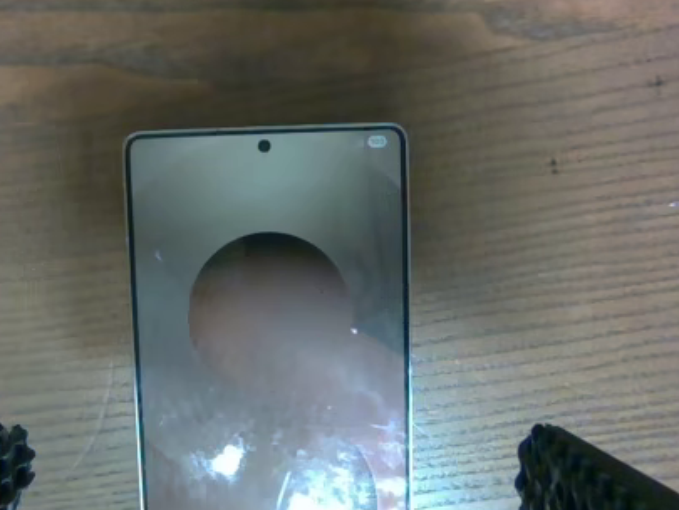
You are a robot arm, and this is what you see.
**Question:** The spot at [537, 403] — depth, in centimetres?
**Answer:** 16.8

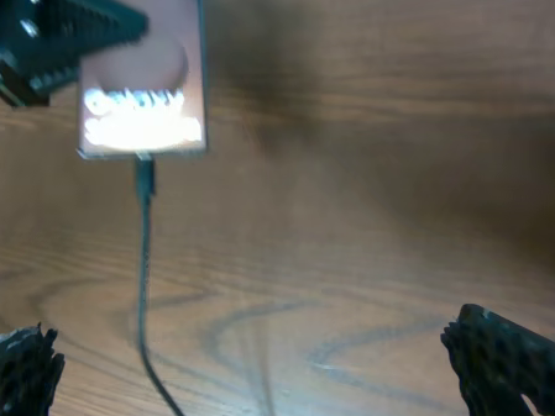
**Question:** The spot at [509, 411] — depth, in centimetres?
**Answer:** 8.6

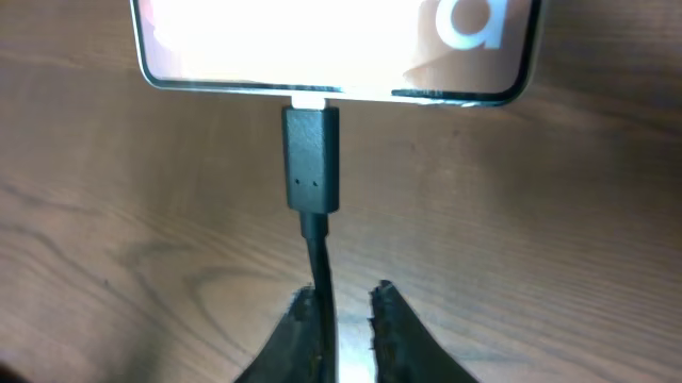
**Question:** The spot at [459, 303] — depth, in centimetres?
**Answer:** 26.4

